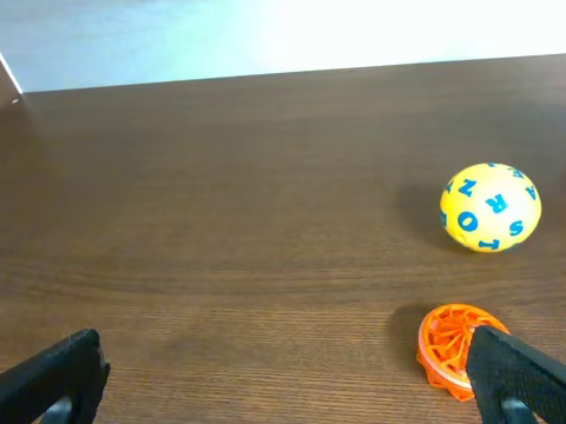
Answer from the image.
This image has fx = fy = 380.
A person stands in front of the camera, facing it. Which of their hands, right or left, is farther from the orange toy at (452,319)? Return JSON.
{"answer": "right"}

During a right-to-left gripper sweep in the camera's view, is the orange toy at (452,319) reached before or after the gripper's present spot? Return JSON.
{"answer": "before"}

